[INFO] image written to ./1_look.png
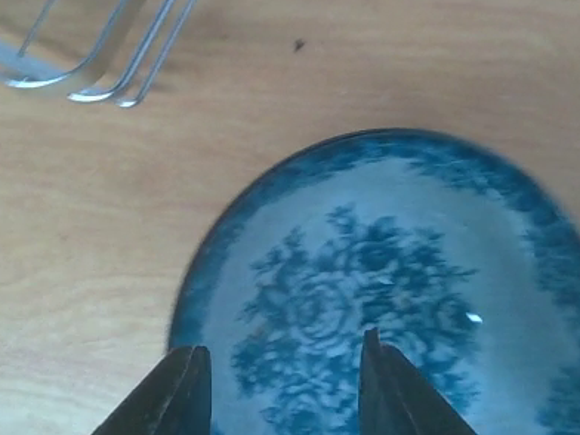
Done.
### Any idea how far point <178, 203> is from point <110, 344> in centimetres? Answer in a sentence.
The vector from point <178, 203> to point <110, 344> has a length of 7.1 cm.

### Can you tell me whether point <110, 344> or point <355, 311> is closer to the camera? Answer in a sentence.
Measured from the camera, the closer of point <110, 344> and point <355, 311> is point <355, 311>.

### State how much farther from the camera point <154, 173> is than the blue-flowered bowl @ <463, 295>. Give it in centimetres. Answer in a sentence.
Compared with the blue-flowered bowl @ <463, 295>, point <154, 173> is farther from the lens by 8.8 cm.

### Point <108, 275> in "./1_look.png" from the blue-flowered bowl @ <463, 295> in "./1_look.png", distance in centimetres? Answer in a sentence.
As the crow flies, point <108, 275> in "./1_look.png" to the blue-flowered bowl @ <463, 295> in "./1_look.png" is 16.3 cm.

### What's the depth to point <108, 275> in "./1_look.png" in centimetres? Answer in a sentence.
Point <108, 275> in "./1_look.png" lies at roughly 27.1 cm from the camera.

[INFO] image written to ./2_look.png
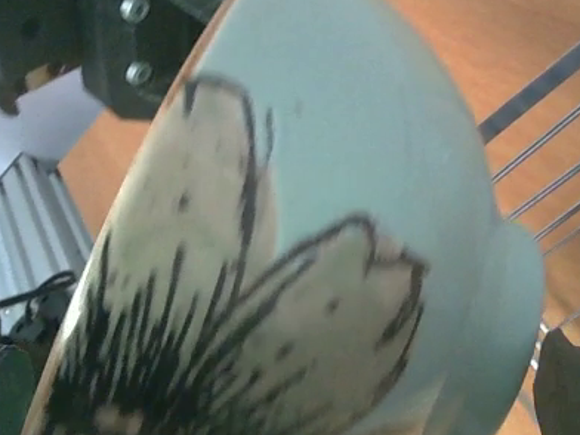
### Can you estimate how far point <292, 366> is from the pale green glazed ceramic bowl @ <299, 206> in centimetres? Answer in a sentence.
In the real scene, the pale green glazed ceramic bowl @ <299, 206> and point <292, 366> are separated by 1.9 cm, point to point.

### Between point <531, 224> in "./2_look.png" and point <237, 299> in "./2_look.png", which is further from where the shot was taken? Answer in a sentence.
From the camera's viewpoint, the farther of point <237, 299> in "./2_look.png" and point <531, 224> in "./2_look.png" is point <531, 224> in "./2_look.png".

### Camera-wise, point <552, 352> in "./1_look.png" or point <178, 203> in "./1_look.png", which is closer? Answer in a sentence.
Between point <178, 203> in "./1_look.png" and point <552, 352> in "./1_look.png", the nearer to the camera turns out to be point <552, 352> in "./1_look.png".

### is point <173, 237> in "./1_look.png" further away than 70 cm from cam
No.

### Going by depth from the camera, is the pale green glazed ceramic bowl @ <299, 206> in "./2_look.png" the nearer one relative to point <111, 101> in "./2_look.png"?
Yes.

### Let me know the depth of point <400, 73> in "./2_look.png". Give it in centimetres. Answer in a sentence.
The distance from the camera to point <400, 73> in "./2_look.png" is 8.0 cm.

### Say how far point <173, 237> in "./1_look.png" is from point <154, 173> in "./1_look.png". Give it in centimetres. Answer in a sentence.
The distance from point <173, 237> in "./1_look.png" to point <154, 173> in "./1_look.png" is 3.2 cm.

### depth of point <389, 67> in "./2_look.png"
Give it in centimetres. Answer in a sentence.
The depth at point <389, 67> in "./2_look.png" is 7.8 cm.

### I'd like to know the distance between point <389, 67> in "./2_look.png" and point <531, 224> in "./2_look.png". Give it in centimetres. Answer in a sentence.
The actual distance between point <389, 67> in "./2_look.png" and point <531, 224> in "./2_look.png" is close to 27.2 cm.

